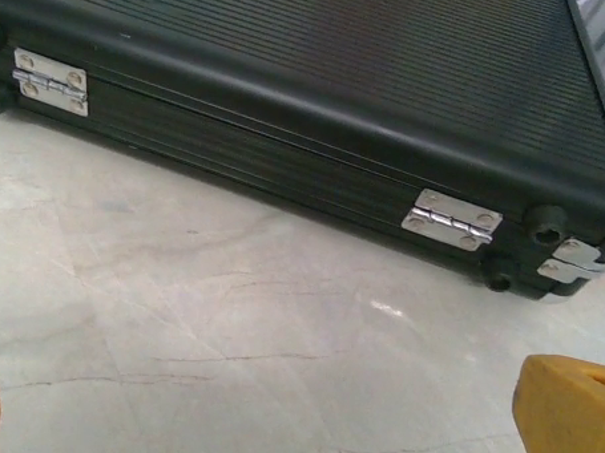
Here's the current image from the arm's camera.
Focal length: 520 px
How far must the end effector travel sideways and vertically to aim directly at the case located at (x=406, y=89), in millimetres?
60mm to the right, 18mm up
Moving forward 80mm along where it's aimed, does the hand stay short of the case located at (x=406, y=89)? (Y/N)
Y
